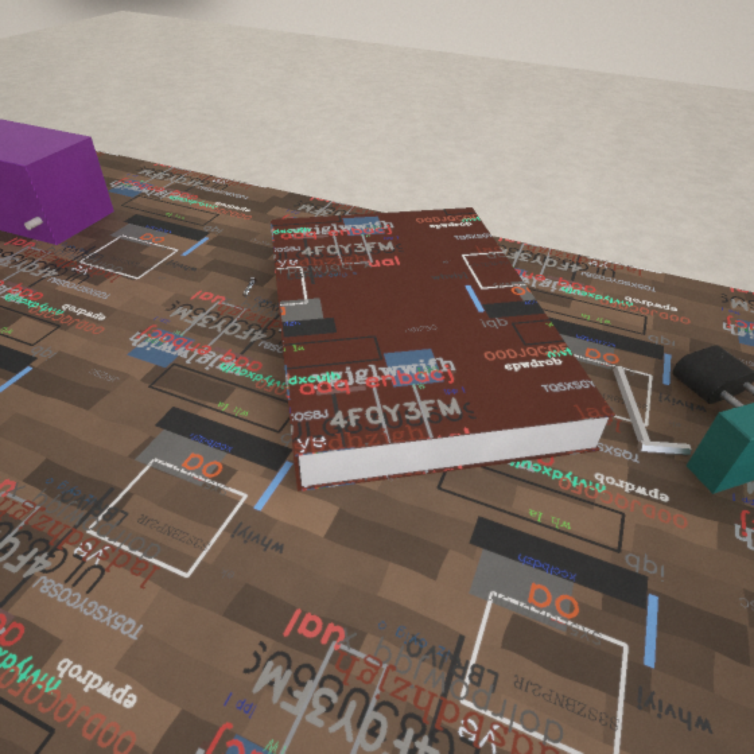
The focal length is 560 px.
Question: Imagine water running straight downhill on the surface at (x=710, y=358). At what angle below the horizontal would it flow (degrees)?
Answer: About 0 degrees.

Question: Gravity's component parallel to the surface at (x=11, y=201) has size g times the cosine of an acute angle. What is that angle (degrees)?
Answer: About 0 degrees.

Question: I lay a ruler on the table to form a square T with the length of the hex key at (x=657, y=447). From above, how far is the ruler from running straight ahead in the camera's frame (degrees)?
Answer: About 85 degrees.

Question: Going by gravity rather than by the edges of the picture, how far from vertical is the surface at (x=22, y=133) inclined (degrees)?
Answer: About 90 degrees.

